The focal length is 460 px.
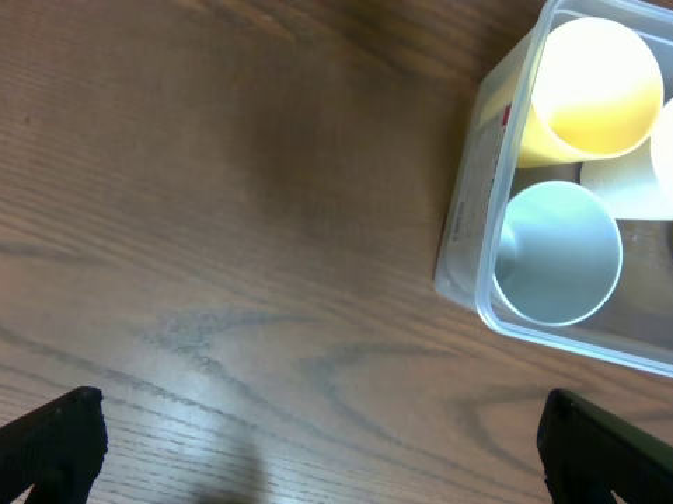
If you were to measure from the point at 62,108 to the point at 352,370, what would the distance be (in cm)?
26.0

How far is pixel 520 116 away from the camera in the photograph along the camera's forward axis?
23.0cm

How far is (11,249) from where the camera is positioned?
0.28 meters

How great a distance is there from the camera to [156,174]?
29.6cm

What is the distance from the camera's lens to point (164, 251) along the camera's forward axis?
297 mm

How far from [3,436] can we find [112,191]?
0.826 feet

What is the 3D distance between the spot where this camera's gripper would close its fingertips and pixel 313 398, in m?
0.23

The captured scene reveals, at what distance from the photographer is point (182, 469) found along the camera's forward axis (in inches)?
11.75

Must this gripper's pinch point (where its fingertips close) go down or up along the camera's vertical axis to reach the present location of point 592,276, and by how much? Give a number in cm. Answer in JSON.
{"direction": "up", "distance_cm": 2.0}

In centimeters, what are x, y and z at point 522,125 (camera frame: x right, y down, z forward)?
(9.2, -6.3, 23.0)

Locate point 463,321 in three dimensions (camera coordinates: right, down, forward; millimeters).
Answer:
(90, 49, 328)

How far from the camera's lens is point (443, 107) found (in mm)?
327

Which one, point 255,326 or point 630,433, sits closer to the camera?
point 630,433

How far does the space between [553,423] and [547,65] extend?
22.8cm

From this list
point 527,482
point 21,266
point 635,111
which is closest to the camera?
point 635,111

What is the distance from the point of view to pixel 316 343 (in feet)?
1.02

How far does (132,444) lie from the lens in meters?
0.29

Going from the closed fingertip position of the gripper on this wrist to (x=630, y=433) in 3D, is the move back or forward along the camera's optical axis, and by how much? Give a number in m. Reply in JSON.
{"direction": "back", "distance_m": 0.020}

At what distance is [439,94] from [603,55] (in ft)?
0.33

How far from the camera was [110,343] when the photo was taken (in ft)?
0.96

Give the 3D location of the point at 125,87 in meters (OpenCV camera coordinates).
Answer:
(-0.139, -0.109, 0.293)

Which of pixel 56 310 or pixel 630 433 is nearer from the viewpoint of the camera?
pixel 630 433

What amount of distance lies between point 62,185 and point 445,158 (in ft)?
0.85

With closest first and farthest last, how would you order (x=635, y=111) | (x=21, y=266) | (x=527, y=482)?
(x=635, y=111) < (x=21, y=266) < (x=527, y=482)

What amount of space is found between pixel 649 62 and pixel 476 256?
144 millimetres

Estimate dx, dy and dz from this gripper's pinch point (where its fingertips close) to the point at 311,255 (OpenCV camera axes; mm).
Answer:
(-12, -32, 217)
